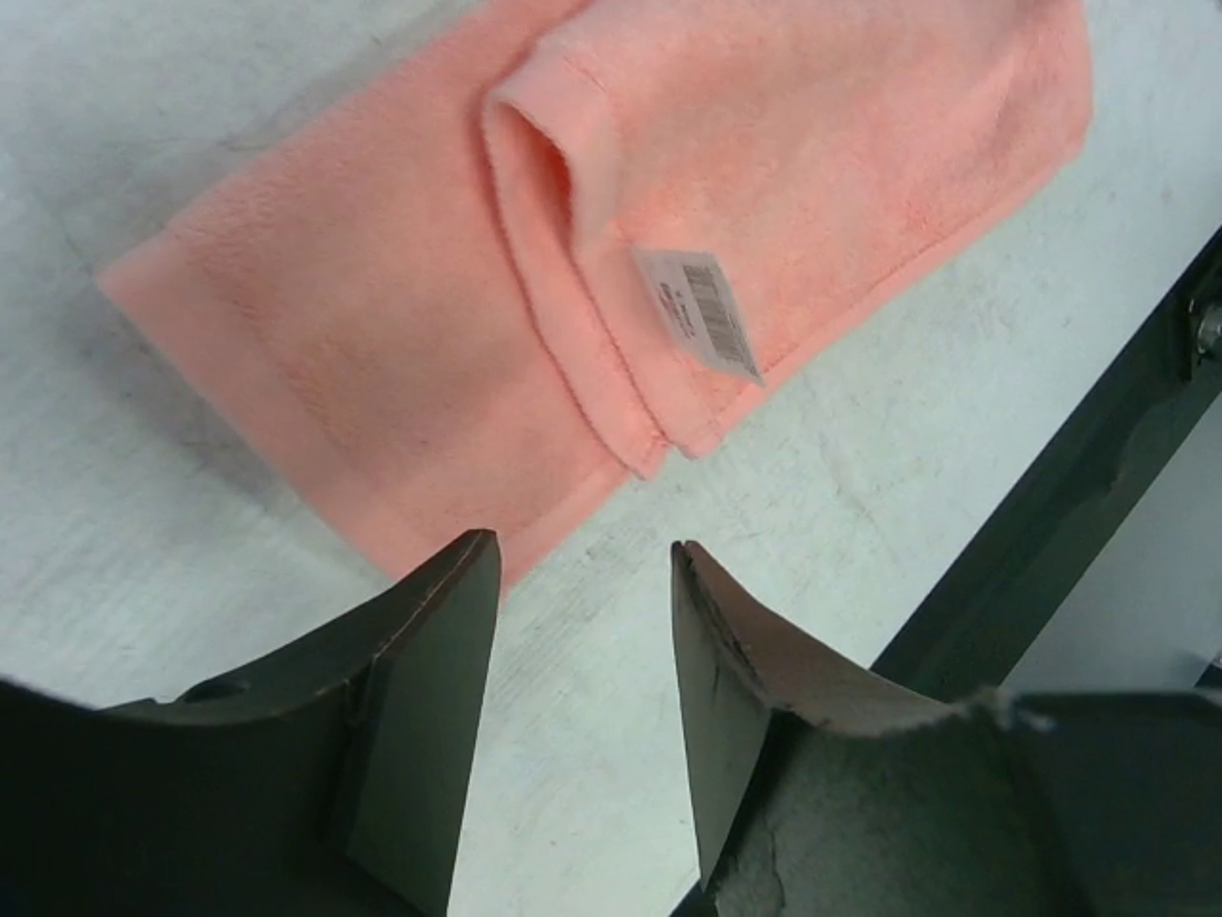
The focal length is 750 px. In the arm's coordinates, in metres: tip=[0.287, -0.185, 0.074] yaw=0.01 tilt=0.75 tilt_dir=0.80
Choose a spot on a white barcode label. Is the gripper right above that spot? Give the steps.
White barcode label: pixel (697, 316)
Spot straight below the gripper: (471, 464)
Gap right in the picture ~ 0.052 m
Gap up in the picture ~ 0.036 m
Picture right, in the arm's axes = (cos(yaw), sin(yaw)) = (cos(0.01), sin(0.01)) = (1.000, 0.010)
Picture up, in the arm's axes = (-sin(yaw), cos(yaw)) = (-0.010, 1.000)
Move = gap right * picture right + gap up * picture up = 0.052 * (1.000, 0.010) + 0.036 * (-0.010, 1.000) = (0.052, 0.037) m
Goal = tip + move = (0.287, -0.185) + (0.052, 0.037) = (0.339, -0.148) m
Length of the move = sqrt(0.052**2 + 0.037**2) = 0.064 m
Lined up (within 0.02 m)? 0.064 >= 0.02, so no
